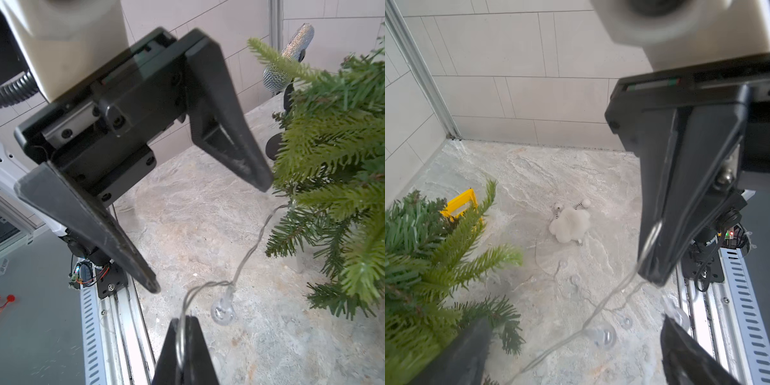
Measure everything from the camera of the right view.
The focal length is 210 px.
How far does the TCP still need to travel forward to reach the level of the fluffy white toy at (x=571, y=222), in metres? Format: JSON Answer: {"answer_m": 0.36}
